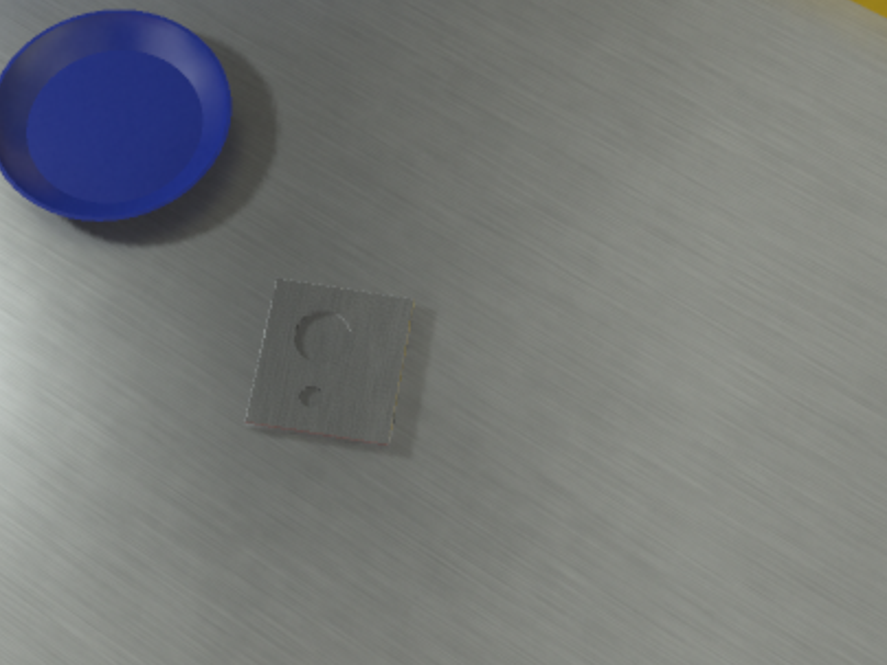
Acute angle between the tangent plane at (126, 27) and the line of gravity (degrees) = 48°
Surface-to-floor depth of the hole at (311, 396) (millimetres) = 3 mm
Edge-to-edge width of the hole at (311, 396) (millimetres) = 11 mm
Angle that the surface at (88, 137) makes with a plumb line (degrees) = 90°
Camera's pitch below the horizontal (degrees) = 68°
